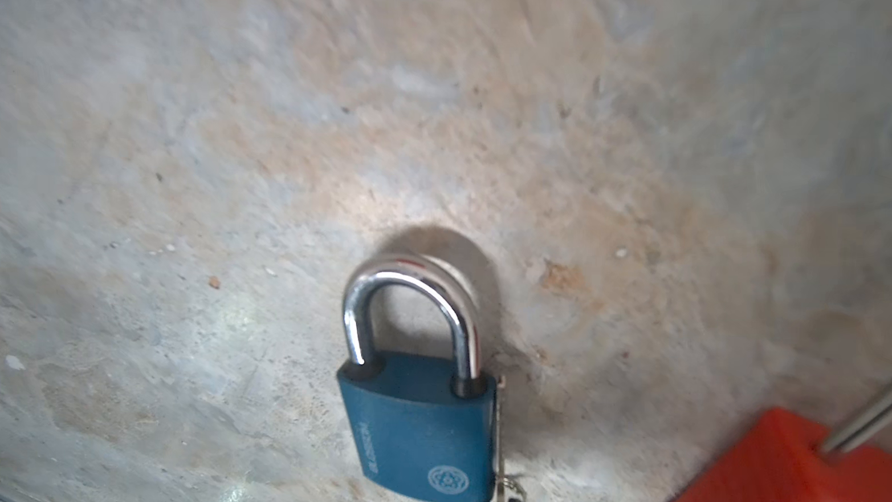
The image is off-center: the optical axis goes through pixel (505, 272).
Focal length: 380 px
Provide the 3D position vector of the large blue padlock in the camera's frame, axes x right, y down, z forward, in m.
[-0.015, 0.019, 0.083]
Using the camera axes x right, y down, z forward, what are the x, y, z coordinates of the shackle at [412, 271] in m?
[-0.015, -0.006, 0.076]
